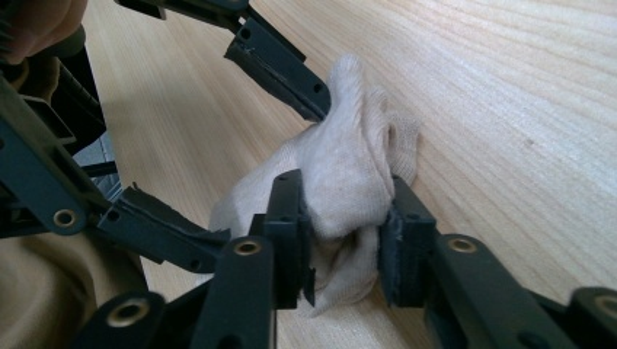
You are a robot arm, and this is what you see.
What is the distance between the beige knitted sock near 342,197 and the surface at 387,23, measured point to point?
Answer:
My estimate is 10.6 cm.
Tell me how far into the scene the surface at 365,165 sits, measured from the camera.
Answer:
Its depth is about 7.5 cm.
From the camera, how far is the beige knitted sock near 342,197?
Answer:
The depth is 7.3 cm.
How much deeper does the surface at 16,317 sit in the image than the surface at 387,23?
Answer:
It's 3.5 cm deeper.
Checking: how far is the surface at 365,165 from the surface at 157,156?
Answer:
Around 15.5 cm, point to point.
